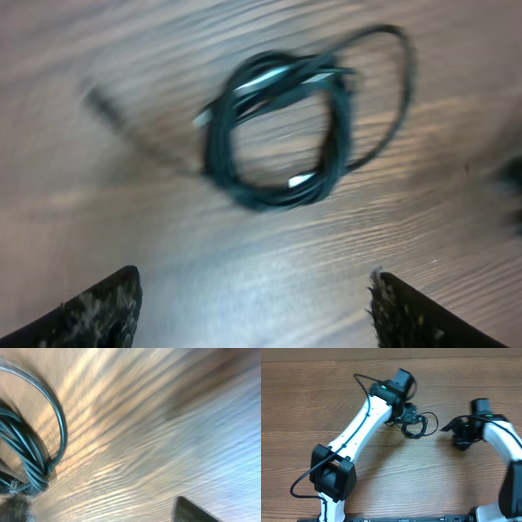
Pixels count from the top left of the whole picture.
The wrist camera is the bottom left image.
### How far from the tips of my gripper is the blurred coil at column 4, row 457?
approx. 18.0 cm

